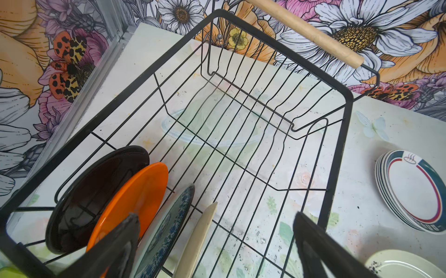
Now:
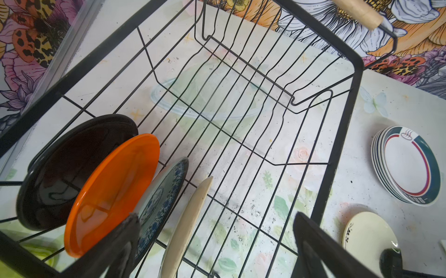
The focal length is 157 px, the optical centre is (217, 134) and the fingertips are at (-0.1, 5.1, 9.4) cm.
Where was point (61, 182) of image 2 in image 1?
[77, 207]
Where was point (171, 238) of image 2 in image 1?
[177, 263]
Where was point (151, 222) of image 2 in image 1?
[158, 249]
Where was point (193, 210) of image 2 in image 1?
[199, 236]
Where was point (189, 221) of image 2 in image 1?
[196, 245]
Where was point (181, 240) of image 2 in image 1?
[187, 265]
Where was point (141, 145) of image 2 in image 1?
[153, 173]
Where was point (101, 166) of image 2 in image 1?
[120, 194]
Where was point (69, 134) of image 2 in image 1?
[94, 165]
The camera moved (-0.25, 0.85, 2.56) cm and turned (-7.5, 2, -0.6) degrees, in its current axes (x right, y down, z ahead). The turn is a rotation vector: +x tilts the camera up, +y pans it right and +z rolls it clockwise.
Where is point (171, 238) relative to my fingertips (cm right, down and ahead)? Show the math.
Match in image 1: (177, 263)
Lens distortion: small
Without the rotation = (177, 263) rotated by (7.5, -2, 0.6) degrees = (174, 232)
Shift in y = 232 - 238 = -6 px, too small to triangulate
Depth by eye ≈ 16.9 cm
Right of the camera ≈ -4.9 cm
Down from the camera ≈ 10.6 cm
From the fingertips = (right, down, depth) - fingertips = (-4.9, 10.6, 16.9) - (-0.1, 5.1, 9.4) = (-4.8, 5.5, 7.5) cm
Between the fingers? no
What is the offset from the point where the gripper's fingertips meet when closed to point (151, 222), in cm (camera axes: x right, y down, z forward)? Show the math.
Match in image 1: (158, 249)
Lens distortion: small
Without the rotation = (158, 249) rotated by (7.5, -2, 0.6) degrees = (156, 221)
Shift in x = 156 - 151 = 5 px, too small to triangulate
Depth by eye ≈ 23.5 cm
Right of the camera ≈ -9.9 cm
Down from the camera ≈ 12.5 cm
From the fingertips = (right, down, depth) - fingertips = (-9.9, 12.5, 23.5) - (-0.1, 5.1, 9.4) = (-9.8, 7.4, 14.1) cm
Between the fingers? no
